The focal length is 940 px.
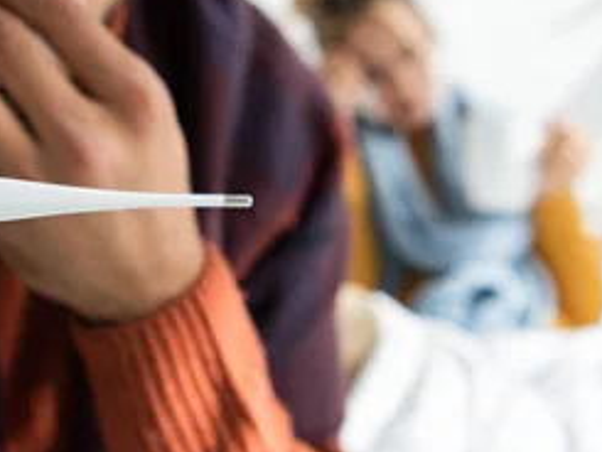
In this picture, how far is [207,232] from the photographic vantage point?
578 millimetres

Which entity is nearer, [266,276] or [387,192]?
[266,276]

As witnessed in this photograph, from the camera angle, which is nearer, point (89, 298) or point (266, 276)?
point (89, 298)

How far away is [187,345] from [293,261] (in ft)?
0.62

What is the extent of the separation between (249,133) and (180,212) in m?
0.20

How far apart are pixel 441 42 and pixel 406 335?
647 millimetres

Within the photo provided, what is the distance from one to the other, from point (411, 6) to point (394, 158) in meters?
0.20

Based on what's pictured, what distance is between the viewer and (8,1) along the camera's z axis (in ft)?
1.47

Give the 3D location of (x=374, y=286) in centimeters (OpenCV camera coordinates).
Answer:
(10, 8, 130)

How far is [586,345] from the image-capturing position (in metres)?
1.08

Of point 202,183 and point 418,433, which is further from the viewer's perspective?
point 418,433

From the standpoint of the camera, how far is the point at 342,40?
126cm

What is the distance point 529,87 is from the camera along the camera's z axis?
1499 mm

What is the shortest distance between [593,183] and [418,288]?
1.27 feet

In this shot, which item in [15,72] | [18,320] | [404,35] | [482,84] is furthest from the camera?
[482,84]

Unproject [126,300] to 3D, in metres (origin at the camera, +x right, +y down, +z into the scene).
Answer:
(-0.09, 0.04, 0.48)

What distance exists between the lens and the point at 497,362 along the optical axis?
945 mm

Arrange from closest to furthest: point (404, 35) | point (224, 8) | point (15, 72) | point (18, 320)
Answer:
1. point (15, 72)
2. point (18, 320)
3. point (224, 8)
4. point (404, 35)

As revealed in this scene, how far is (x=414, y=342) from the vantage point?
2.94 ft

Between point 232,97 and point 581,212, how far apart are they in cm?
82

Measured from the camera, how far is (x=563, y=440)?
74 cm

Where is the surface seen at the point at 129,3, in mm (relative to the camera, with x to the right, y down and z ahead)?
(-118, -153, 641)

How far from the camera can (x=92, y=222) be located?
1.47ft
